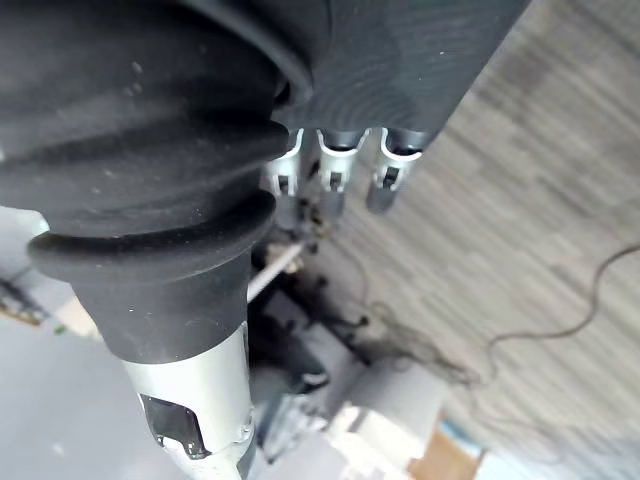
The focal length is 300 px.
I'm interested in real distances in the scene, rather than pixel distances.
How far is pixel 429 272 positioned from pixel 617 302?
0.53m

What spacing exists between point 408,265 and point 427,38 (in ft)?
4.09

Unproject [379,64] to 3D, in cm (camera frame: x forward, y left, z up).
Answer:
(6.1, -1.4, 3.8)

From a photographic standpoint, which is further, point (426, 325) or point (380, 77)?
point (426, 325)

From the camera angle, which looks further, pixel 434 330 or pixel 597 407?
pixel 434 330

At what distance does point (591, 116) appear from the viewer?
53.7cm

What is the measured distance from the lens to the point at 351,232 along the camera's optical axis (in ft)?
4.39

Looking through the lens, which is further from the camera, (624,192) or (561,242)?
(561,242)

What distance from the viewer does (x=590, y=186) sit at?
615 millimetres

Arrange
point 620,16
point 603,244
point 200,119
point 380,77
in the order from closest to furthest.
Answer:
point 200,119 < point 380,77 < point 620,16 < point 603,244

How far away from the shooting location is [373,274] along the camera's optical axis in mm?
1480

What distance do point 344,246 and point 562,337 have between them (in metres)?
0.87

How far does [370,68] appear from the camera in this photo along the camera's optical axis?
6.2 cm

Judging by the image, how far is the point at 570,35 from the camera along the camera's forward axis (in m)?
0.48

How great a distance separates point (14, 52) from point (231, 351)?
0.235 feet

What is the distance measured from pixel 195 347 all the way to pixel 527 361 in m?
1.45

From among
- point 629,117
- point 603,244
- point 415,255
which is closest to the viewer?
point 629,117

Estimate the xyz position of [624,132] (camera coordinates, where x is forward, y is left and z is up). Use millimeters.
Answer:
(520, -546, 210)

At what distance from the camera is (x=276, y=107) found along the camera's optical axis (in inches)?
2.43

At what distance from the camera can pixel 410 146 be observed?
9.5cm

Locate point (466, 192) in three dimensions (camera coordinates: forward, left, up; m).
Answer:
(0.817, -0.414, 0.161)

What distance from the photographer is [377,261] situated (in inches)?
53.87

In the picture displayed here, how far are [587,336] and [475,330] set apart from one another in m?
0.40
